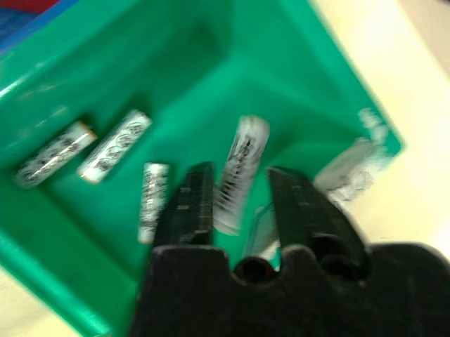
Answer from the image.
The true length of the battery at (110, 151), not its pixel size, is five centimetres.
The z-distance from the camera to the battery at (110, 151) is fourteen centimetres.
